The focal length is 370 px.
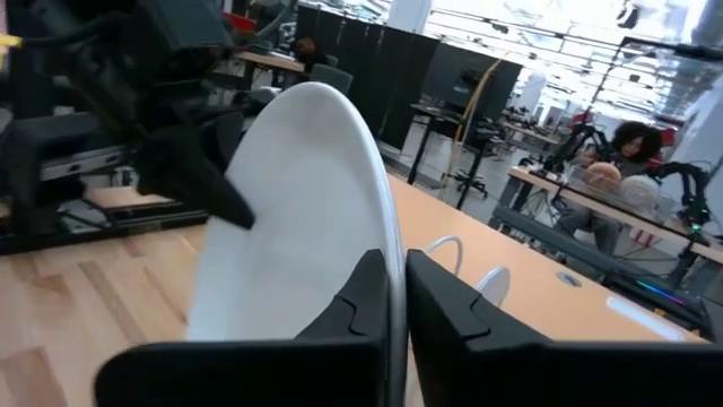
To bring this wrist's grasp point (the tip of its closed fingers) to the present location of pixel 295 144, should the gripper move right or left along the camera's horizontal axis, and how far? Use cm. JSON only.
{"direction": "left", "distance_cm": 4.8}

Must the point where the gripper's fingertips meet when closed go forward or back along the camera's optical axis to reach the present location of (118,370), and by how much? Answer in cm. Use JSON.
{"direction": "back", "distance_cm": 7.4}

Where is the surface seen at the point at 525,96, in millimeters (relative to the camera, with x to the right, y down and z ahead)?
(2082, -1393, 4811)

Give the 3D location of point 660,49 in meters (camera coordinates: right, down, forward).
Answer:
(2.696, -1.412, 3.350)

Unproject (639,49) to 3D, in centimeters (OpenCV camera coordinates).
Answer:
(252.1, -141.9, 336.4)

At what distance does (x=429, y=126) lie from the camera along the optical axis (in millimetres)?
3128

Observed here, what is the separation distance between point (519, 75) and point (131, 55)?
9.231 ft

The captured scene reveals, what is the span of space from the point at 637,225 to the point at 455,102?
1.431 m

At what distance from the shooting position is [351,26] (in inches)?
203.37

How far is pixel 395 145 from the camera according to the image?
16.820 feet

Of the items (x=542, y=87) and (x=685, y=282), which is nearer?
(x=685, y=282)

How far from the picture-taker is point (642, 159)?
2.523 m

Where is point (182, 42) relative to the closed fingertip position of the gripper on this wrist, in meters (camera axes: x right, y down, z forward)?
(-0.123, -0.116, 0.113)

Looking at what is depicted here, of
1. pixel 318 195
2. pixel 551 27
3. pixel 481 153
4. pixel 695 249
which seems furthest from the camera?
pixel 551 27

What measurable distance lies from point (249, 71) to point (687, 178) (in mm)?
3338

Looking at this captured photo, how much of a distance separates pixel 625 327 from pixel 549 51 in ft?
15.194

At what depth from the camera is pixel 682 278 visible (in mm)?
2152

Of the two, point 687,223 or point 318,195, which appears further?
point 687,223

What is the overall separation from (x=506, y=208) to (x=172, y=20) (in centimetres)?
260.2

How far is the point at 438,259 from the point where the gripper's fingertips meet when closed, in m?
0.819

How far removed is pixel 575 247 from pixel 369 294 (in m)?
2.627

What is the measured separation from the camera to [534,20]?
4.621m

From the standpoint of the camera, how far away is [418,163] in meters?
3.325

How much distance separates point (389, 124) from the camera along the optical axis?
16.832 feet

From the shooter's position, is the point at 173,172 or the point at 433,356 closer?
the point at 433,356

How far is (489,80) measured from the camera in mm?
2567

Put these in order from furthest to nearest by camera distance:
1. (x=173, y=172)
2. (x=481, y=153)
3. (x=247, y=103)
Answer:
(x=481, y=153), (x=247, y=103), (x=173, y=172)
